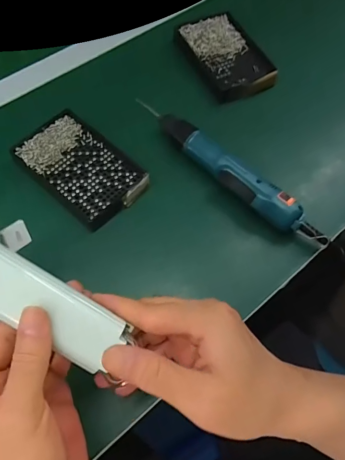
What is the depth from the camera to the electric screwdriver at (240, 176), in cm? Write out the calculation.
Edges: (140, 100), (322, 245)
Real size parallel to the image plane ≈ 26.6 cm
Size in the image = sqrt((322 - 140)^2 + (245 - 100)^2) = 233 px
Focal length ≈ 370 px
Distance = focal length * real size / size in the image = 370 * 26.6 / 233 = 42.2 cm
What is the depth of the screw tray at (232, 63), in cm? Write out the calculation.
Edges: (199, 18), (254, 95)
Real size parallel to the image plane ≈ 12.9 cm
Size in the image = sqrt((254 - 199)^2 + (95 - 18)^2) = 95 px
Distance = focal length * real size / size in the image = 370 * 12.9 / 95 = 50.2 cm
